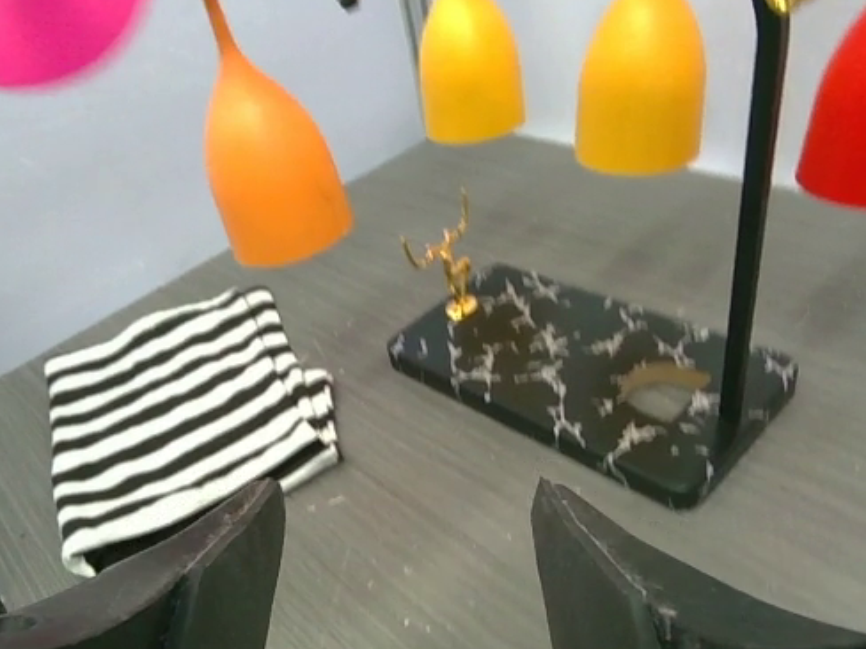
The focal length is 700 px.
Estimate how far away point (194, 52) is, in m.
0.710
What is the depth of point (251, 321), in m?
0.628
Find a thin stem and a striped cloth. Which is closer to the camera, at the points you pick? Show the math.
Thin stem: at (771, 61), depth ≈ 28.0 cm
Striped cloth: at (190, 406), depth ≈ 55.2 cm
Compare the depths: 28.0 < 55.2
Answer: thin stem
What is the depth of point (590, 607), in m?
0.102
